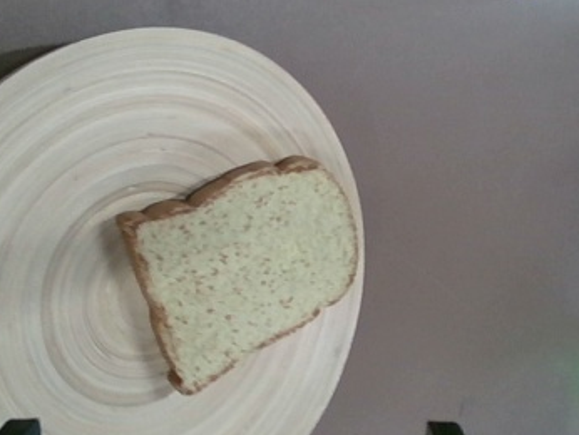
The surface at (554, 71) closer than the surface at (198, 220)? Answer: No
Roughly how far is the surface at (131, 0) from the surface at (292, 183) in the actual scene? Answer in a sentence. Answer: The straight-line distance between the surface at (131, 0) and the surface at (292, 183) is 14.1 cm.
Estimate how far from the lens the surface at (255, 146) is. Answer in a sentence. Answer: By my estimate, the surface at (255, 146) is 40.1 cm from the camera.
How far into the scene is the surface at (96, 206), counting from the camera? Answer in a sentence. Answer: From the viewpoint of this photo, the surface at (96, 206) is 35.1 cm away.
